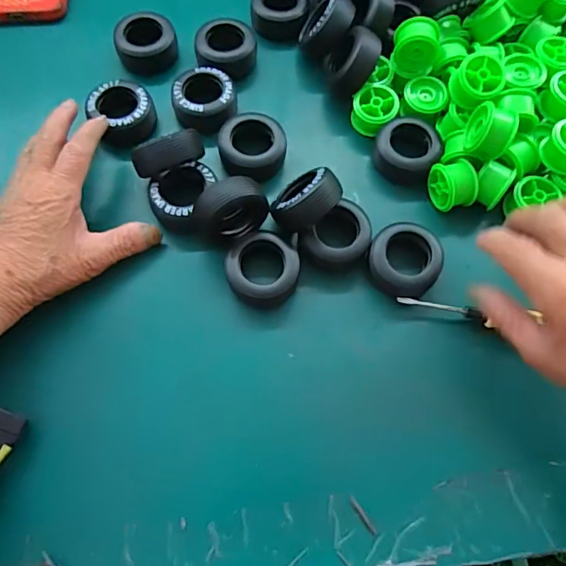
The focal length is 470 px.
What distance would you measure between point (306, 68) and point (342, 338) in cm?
24.0

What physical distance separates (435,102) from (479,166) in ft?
0.228

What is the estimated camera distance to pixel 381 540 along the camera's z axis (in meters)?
0.267

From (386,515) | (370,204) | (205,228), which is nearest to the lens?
(386,515)

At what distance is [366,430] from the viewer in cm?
29.1

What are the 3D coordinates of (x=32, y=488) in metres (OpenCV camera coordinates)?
(-0.144, 0.118, 0.273)

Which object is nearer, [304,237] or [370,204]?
[304,237]

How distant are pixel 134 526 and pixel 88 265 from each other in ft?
0.523

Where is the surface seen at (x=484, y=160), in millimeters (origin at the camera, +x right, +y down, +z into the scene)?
(141, -86, 332)

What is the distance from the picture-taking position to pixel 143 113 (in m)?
0.354

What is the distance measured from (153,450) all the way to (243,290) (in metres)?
0.112

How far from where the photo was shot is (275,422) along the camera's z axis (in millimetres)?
291

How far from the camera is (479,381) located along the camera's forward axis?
0.986ft

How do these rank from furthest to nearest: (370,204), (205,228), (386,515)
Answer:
1. (370,204)
2. (205,228)
3. (386,515)

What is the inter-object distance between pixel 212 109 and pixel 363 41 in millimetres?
122

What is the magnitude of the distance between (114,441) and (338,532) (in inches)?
5.60

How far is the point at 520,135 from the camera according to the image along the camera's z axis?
339 mm

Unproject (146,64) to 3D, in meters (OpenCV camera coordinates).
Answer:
(-0.116, -0.185, 0.402)

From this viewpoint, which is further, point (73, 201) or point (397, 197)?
point (397, 197)

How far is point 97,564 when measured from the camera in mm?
262

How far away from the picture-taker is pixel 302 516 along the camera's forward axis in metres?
0.271

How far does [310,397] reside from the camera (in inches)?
11.66
